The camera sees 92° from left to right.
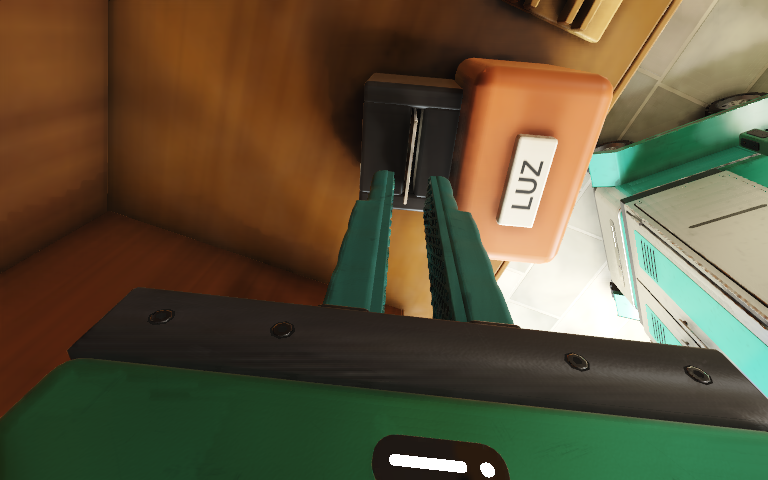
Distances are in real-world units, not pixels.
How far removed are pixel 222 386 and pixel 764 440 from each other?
8.9 centimetres

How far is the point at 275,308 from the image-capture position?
0.256 ft

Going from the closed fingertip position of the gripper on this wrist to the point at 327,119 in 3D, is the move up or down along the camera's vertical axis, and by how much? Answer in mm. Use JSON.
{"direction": "up", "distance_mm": 67}

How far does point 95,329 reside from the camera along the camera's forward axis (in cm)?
6.8

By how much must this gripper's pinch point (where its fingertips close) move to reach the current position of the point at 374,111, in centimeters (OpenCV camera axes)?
(-2.0, -5.1, 1.5)

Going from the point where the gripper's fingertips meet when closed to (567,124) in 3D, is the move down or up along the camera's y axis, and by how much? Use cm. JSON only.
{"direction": "up", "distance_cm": 3.2}

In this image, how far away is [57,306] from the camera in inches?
9.39

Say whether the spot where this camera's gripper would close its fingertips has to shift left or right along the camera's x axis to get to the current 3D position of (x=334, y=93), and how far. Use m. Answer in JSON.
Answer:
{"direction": "left", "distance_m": 0.051}

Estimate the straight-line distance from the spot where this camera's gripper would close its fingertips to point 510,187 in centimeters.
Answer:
5.4

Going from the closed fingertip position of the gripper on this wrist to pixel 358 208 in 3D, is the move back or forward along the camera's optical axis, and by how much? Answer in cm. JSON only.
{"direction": "back", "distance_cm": 5.4}

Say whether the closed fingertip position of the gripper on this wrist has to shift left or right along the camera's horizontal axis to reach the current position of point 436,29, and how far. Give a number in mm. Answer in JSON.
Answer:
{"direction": "right", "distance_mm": 22}

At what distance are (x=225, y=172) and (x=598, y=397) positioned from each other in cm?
30.9

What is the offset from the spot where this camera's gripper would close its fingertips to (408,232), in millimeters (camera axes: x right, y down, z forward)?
(8, 19, 120)

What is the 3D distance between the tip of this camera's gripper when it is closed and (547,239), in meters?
0.086

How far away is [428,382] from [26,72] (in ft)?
0.948

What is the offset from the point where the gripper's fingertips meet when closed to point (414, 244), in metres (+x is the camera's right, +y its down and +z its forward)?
(0.013, 0.030, 0.125)

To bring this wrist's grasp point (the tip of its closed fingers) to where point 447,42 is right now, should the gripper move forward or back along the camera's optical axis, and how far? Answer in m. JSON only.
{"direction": "forward", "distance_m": 0.048}

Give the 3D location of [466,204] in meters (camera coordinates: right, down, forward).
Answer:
(0.047, -0.020, 0.209)

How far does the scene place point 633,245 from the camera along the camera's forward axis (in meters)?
0.814

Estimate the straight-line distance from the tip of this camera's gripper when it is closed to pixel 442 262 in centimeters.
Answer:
8.9
